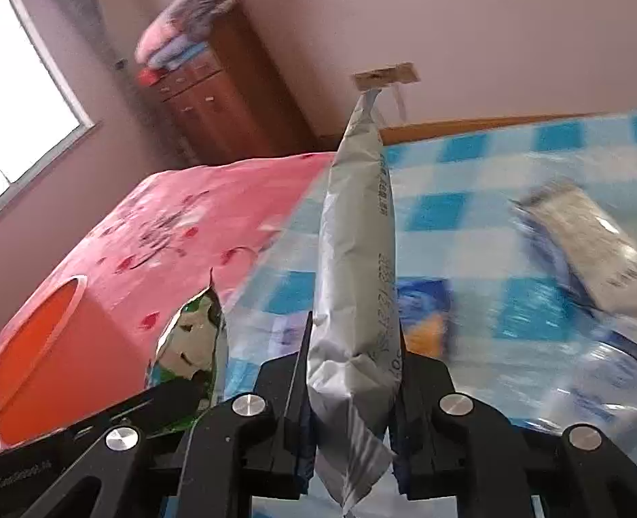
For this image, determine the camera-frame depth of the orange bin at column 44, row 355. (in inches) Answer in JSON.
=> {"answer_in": 11.5}
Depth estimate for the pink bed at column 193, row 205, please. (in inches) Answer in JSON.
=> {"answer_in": 44.4}
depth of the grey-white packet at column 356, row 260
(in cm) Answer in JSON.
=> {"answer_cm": 10.1}
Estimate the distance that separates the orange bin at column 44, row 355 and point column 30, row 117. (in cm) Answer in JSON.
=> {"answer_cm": 288.7}
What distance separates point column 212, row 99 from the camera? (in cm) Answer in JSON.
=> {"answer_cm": 215.4}
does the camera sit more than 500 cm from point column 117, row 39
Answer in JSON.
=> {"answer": false}
